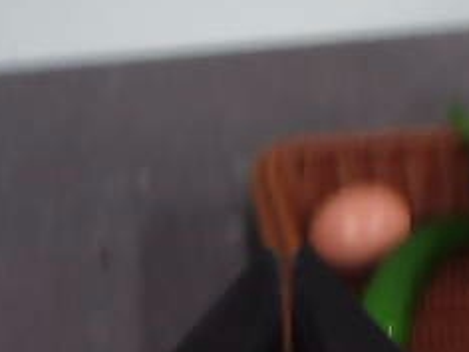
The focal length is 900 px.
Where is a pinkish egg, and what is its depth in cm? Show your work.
Pixel: (362, 219)
Opposite edges: (332, 193), (384, 253)
Size in the image = √((384 − 332)² + (253 − 193)²) = 79 px
Actual size ≈ 4.3 cm
Distance from the camera = focal length × actual size ÷ size in the image = 900 × 4.3 ÷ 79 = 49.0 cm
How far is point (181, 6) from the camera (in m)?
0.775
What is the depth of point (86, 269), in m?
0.516
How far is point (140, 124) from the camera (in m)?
0.669
